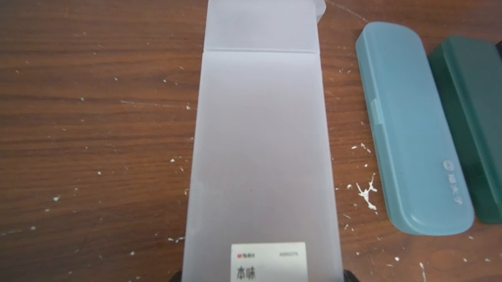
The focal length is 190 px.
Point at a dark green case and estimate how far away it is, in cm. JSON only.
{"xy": [481, 133], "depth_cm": 20.1}
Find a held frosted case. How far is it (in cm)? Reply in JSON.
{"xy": [259, 145], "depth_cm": 9.9}
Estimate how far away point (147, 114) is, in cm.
16.4
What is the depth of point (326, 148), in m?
0.101
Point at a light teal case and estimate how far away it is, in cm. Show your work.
Location: (410, 133)
Endpoints: (375, 22), (437, 235)
Apparent size = sqrt((437 - 375)^2 + (235 - 22)^2) = 222 px
Physical size ≈ 21.9 cm
Depth = focal length * physical size / apparent size = 190 * 21.9 / 222 = 18.7 cm
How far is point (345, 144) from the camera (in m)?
0.191
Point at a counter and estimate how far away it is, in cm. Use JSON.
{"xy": [79, 128], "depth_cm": 15.1}
